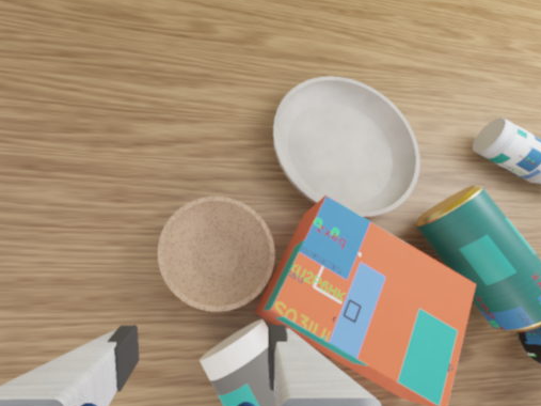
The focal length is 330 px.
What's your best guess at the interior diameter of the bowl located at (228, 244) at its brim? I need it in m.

0.084

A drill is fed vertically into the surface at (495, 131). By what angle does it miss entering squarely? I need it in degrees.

89

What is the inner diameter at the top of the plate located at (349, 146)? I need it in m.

0.149

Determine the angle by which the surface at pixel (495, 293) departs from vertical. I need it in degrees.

22

